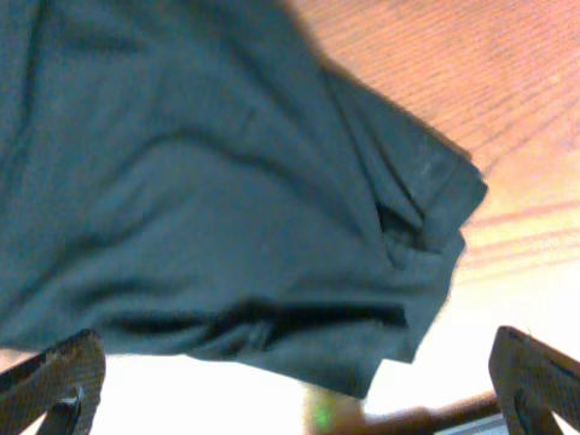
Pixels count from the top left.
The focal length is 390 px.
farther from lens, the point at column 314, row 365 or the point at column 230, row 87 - The point at column 314, row 365
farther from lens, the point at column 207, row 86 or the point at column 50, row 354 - The point at column 207, row 86
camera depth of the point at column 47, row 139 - 30.1 centimetres
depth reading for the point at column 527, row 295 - 33.9 centimetres
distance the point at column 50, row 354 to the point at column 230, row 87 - 25.1 centimetres
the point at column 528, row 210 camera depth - 32.2 centimetres
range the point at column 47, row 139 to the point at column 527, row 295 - 41.6 centimetres
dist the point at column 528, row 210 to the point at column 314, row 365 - 22.5 centimetres
